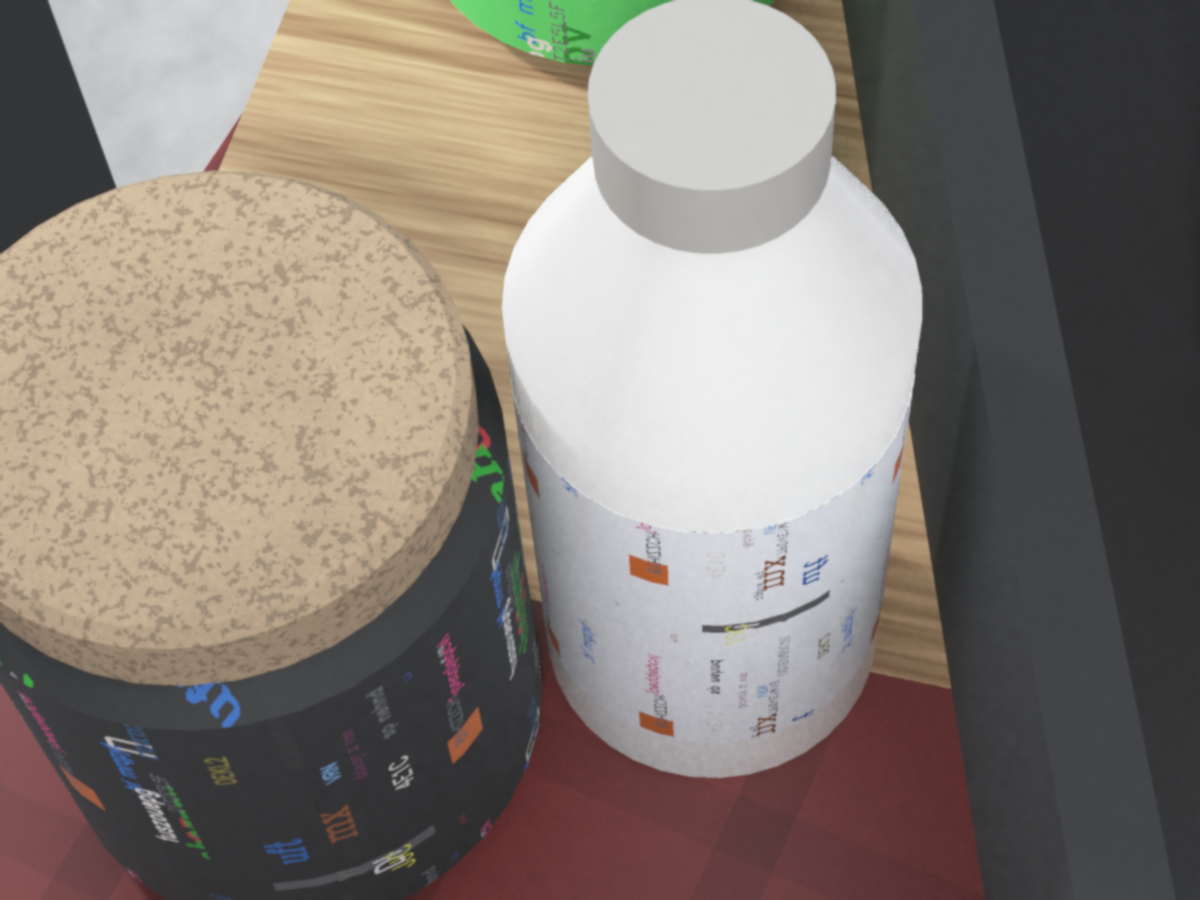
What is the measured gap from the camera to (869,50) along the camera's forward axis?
439 millimetres

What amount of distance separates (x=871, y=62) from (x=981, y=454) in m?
0.117

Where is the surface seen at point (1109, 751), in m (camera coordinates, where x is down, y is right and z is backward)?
(0.040, 0.068, -0.311)

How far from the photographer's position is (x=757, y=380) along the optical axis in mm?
297

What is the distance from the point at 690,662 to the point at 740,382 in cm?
6.9

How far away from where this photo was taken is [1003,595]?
33.7cm

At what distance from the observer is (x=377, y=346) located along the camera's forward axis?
0.312 metres

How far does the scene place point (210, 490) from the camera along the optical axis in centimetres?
30.2

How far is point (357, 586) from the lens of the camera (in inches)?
11.67

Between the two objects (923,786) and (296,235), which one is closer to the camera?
(296,235)

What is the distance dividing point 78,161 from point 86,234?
2.409ft

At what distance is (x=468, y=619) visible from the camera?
0.324 m

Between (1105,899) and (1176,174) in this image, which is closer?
(1105,899)

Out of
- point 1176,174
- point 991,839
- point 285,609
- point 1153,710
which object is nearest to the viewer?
point 285,609

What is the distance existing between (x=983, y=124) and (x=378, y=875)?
152 millimetres

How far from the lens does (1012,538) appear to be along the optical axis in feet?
1.076

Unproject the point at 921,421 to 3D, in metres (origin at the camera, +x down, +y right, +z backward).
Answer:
(-0.005, 0.057, -0.409)

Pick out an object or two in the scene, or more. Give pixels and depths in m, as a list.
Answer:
- jar [259,542]: 0.298 m
